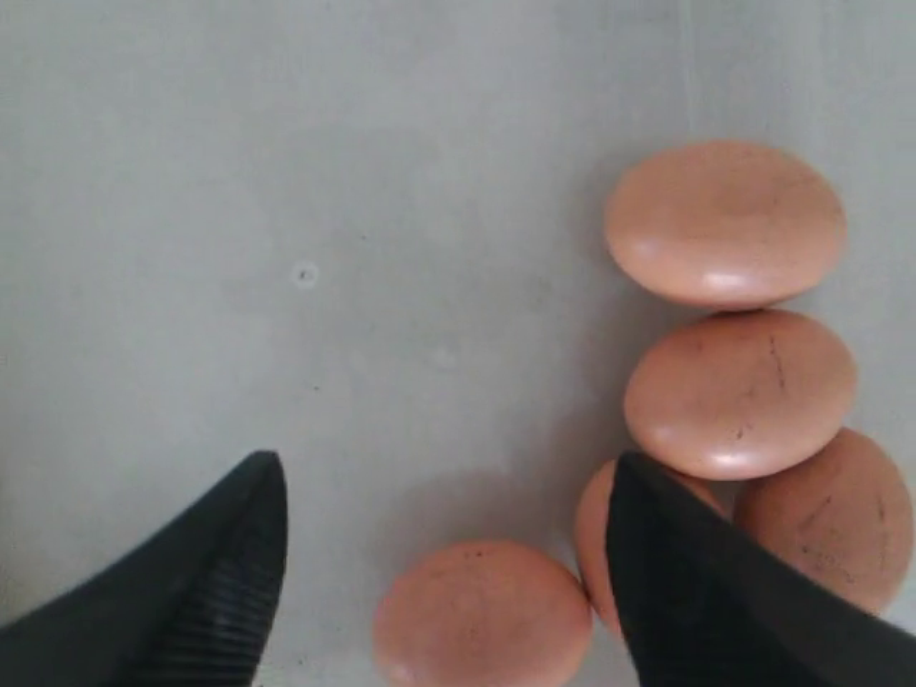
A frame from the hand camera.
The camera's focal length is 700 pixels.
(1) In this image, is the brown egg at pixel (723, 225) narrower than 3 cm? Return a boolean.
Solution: false
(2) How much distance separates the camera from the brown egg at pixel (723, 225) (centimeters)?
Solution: 15.9 cm
